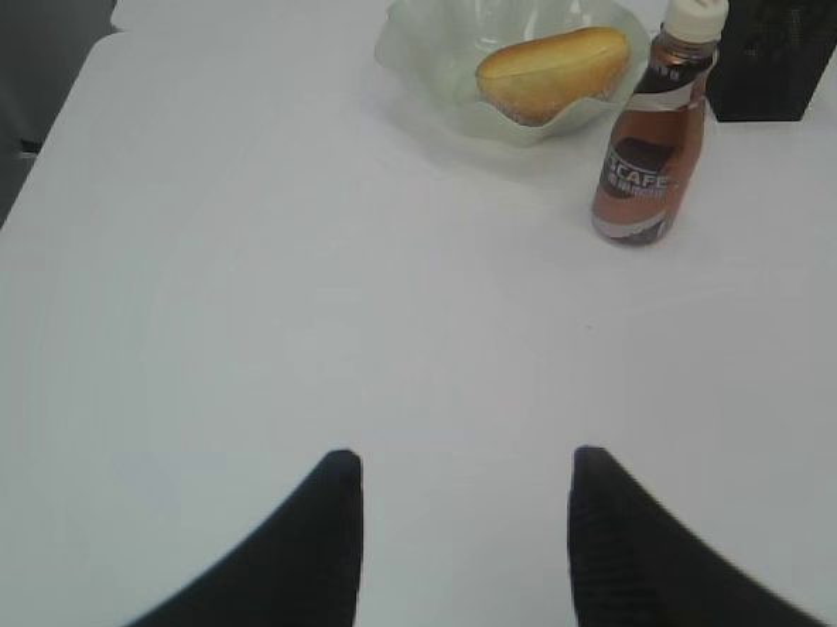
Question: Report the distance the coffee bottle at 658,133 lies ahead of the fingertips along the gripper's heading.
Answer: 13.0 in.

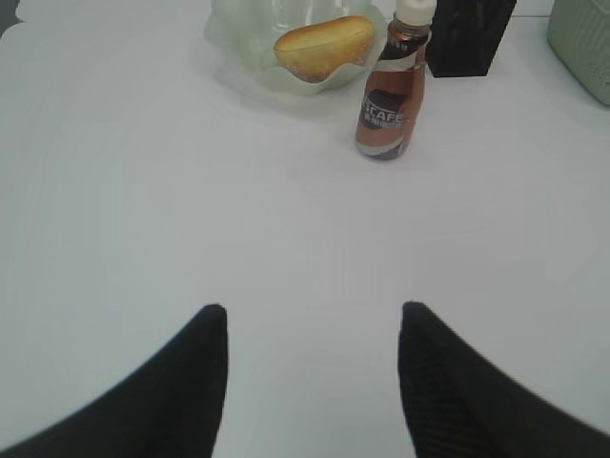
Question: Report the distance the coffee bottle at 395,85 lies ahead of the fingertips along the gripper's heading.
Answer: 13.5 in.

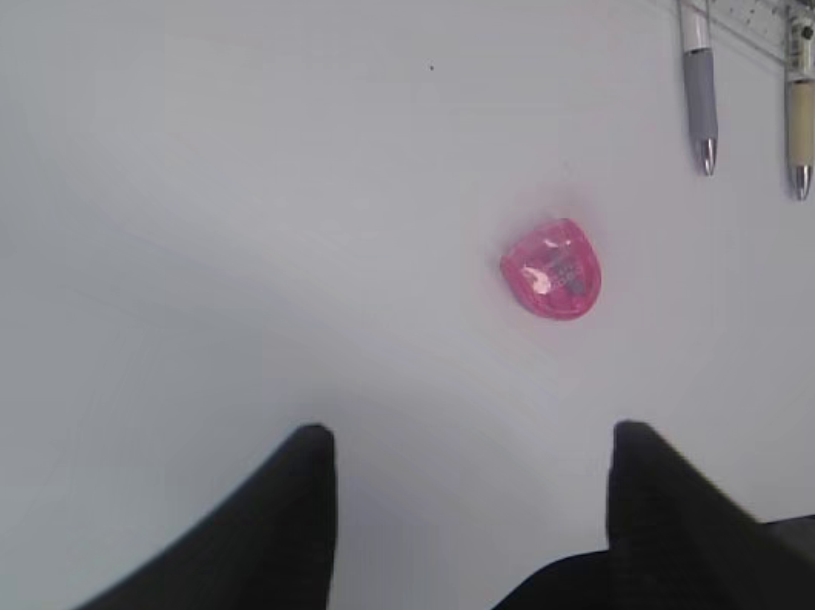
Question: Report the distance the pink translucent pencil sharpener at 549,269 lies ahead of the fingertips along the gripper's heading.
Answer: 7.7 in.

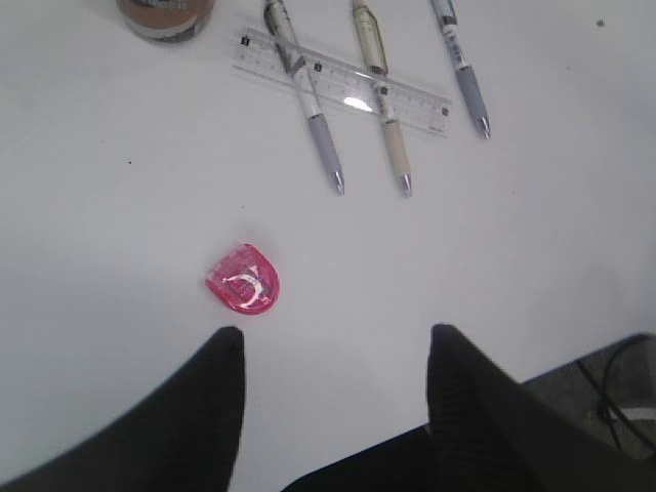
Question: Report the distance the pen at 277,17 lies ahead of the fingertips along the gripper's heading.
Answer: 10.3 in.

